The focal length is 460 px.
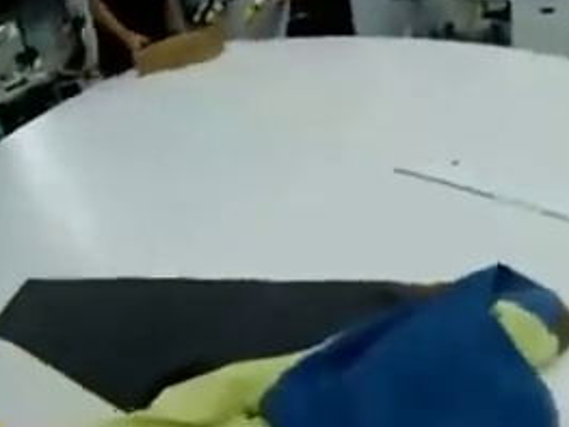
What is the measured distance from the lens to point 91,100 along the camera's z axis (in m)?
1.43

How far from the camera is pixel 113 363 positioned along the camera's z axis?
1.091ft

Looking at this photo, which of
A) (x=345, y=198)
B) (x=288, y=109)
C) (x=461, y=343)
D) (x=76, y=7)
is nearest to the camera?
(x=461, y=343)

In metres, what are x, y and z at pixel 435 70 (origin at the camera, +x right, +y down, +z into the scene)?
(0.263, -0.269, 0.785)

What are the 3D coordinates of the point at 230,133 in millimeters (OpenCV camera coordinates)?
(-87, -123, 705)

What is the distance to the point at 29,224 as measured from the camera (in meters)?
0.65

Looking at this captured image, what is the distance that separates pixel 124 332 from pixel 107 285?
3.45 inches

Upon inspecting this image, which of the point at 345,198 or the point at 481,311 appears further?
the point at 345,198

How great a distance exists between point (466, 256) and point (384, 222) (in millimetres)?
88

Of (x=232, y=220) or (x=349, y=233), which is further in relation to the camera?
(x=232, y=220)

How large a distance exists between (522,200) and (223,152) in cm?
40.7

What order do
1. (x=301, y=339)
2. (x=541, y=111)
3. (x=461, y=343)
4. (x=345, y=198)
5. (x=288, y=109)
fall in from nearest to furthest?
(x=461, y=343) → (x=301, y=339) → (x=345, y=198) → (x=541, y=111) → (x=288, y=109)

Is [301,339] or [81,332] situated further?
[81,332]

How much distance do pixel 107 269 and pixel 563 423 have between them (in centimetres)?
42.9

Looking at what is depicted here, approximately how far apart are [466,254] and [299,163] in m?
0.26

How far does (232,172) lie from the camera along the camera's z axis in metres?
0.57

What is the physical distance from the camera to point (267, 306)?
333 millimetres

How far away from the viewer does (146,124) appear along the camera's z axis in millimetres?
902

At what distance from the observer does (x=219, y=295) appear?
0.36 meters

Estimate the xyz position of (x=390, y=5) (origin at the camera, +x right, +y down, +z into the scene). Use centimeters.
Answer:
(59.4, -135.3, 269.3)

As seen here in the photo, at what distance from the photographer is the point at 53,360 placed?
1.170 feet

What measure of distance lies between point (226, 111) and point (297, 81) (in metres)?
0.17

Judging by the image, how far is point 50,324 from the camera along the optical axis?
403 millimetres
